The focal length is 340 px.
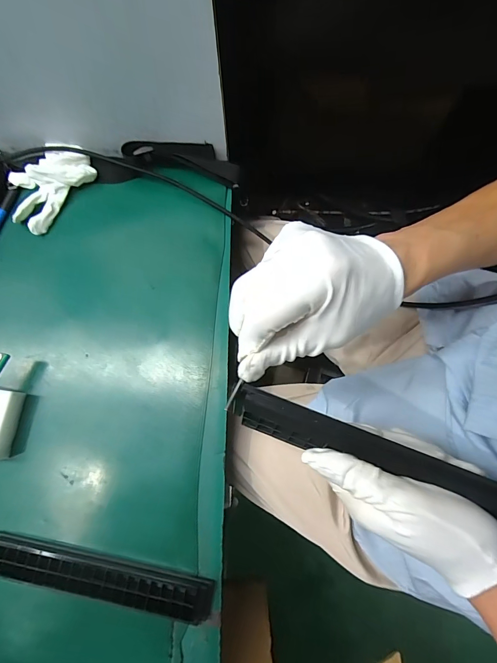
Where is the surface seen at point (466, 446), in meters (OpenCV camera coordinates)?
(0.167, 0.088, 0.263)

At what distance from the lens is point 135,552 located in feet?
1.143

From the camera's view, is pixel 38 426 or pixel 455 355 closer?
pixel 455 355

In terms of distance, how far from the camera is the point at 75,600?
334 millimetres

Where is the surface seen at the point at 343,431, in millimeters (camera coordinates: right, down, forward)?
(60, 64, 219)

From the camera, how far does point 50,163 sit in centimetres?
42.7

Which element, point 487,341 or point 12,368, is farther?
point 12,368

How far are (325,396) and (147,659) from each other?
1.017 ft

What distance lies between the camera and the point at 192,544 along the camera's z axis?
0.348 m

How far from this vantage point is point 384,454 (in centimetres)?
21.4

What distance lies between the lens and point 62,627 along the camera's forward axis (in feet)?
1.093

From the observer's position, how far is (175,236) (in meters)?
0.436

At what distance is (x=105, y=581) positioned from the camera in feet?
1.098

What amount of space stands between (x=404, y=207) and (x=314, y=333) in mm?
974

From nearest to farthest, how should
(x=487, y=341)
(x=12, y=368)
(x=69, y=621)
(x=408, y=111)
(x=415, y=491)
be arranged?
(x=415, y=491) < (x=487, y=341) < (x=69, y=621) < (x=12, y=368) < (x=408, y=111)

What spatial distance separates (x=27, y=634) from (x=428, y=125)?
108.7 cm

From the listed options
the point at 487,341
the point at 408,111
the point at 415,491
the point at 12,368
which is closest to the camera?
the point at 415,491

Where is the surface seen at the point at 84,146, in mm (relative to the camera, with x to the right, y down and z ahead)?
(-209, -235, 438)

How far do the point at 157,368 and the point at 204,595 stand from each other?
23.5 centimetres

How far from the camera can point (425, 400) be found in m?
0.315

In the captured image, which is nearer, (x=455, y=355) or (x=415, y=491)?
(x=415, y=491)

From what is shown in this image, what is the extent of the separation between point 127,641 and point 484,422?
14.93 inches

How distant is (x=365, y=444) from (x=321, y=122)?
796mm
